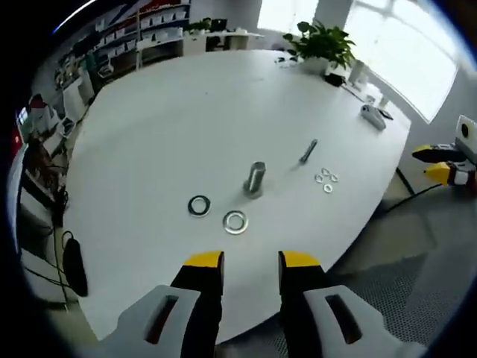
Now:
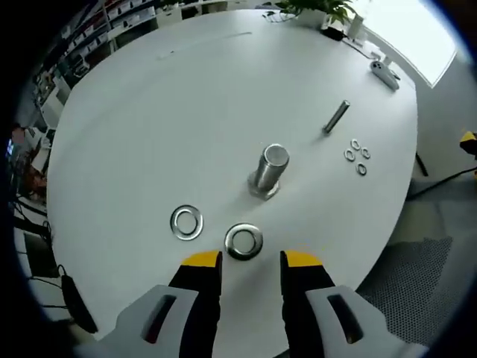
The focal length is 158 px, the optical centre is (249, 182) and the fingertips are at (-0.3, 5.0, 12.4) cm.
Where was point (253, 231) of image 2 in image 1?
[243, 216]
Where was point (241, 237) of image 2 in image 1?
[234, 219]
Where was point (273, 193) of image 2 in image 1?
[259, 195]
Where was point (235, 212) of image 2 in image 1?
[233, 204]
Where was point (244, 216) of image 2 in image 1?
[238, 207]
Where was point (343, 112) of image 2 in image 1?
[313, 147]
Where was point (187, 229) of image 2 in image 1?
[199, 210]
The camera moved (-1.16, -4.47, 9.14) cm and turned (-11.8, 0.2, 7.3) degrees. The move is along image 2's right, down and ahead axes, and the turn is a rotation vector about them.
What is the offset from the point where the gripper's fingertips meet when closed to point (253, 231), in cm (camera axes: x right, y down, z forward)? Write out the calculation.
Same point in image 1: (243, 216)
Lens distortion: small
With the camera's turn undone = (243, 216) rotated by (11.8, -0.2, -7.3) degrees = (245, 184)
Parallax in y = 184 − 231 = -47 px
Pixels from centre = 184 − 182 = 2 px
Depth = (focal length × move down − pixels from centre × move ahead) / parallax = (158 × (-4.47) − 2 × 9.14) / (-47) = (-706.26 − 18.28) / (-47) = -724.54 / (-47) = 15.4 cm
Right of the camera ≈ 0.4 cm
Down from the camera ≈ 5.0 cm
Offset = (right, down, depth) − fingertips = (0.4, 5.0, 15.4) − (-0.3, 5.0, 12.4) = (0.7, 0.0, 3.0) cm
Between the fingers? no
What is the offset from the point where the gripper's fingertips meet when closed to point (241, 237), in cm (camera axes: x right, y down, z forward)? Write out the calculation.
Same point in image 1: (234, 219)
Lens distortion: small
With the camera's turn undone = (234, 219) rotated by (11.8, -0.2, -7.3) degrees = (237, 187)
Parallax in y = 187 − 237 = -50 px
Pixels from centre = 187 − 182 = 5 px
Depth = (focal length × move down − pixels from centre × move ahead) / parallax = (158 × (-4.47) − 5 × 9.14) / (-50) = (-706.26 − 45.7) / (-50) = -751.96 / (-50) = 15.0 cm
Right of the camera ≈ -0.7 cm
Down from the camera ≈ 5.5 cm
Offset = (right, down, depth) − fingertips = (-0.7, 5.5, 15.0) − (-0.3, 5.0, 12.4) = (-0.4, 0.5, 2.6) cm
Between the fingers? no
